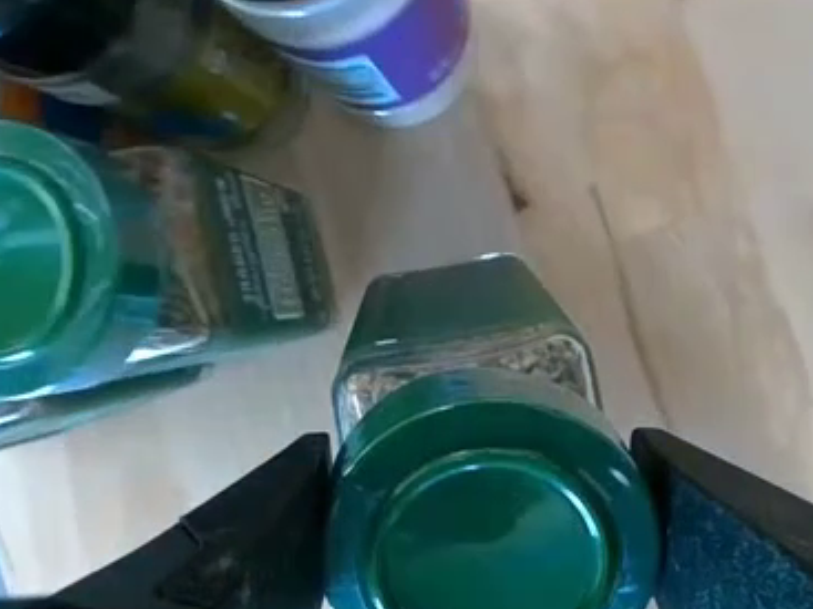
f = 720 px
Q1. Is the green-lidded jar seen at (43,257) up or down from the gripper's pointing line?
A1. up

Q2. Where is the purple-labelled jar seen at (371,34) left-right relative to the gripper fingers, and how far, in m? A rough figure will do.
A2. left: 0.02 metres

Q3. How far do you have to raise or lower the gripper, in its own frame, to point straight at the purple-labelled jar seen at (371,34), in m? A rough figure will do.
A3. up: 0.06 metres

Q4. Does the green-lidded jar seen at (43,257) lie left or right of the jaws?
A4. left

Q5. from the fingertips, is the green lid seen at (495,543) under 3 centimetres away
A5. yes

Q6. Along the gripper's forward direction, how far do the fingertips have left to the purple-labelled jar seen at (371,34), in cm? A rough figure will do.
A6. 5 centimetres

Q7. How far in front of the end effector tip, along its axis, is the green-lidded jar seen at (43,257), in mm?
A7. 12 millimetres

